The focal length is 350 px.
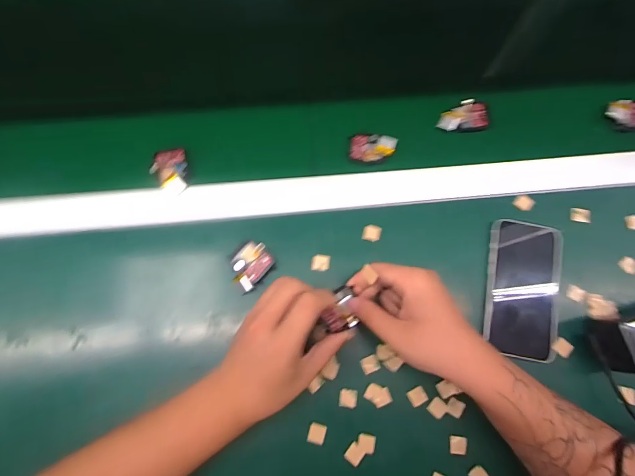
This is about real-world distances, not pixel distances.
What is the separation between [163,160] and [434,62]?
816 mm

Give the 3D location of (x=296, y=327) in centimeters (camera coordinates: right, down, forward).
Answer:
(-1.7, 7.2, 28.3)

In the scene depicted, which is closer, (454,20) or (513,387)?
(513,387)

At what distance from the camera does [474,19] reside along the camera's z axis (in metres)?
0.841

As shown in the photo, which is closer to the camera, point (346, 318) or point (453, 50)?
point (346, 318)

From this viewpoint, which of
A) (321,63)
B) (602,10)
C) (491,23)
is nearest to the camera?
(602,10)

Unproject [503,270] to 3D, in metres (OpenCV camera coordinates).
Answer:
(0.202, 0.035, 0.383)

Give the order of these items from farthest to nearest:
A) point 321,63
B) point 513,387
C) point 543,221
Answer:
point 321,63 → point 543,221 → point 513,387

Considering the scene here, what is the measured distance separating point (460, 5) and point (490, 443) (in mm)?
921

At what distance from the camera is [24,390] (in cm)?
36.2

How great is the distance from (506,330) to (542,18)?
2.421ft

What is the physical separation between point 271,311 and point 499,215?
0.945 ft

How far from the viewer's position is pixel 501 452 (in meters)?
0.348

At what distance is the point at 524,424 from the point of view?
0.281 meters

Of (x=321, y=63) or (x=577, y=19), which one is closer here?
(x=577, y=19)

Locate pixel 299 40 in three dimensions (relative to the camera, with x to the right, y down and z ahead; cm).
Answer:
(-5.1, -54.1, 96.6)

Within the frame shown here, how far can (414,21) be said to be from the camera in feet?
2.969

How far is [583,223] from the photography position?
0.406m

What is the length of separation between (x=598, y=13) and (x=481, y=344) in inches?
29.74

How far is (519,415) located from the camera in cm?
27.9

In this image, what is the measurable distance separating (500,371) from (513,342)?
0.098 m

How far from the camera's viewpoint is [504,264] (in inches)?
15.10

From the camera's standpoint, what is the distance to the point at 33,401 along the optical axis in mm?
361
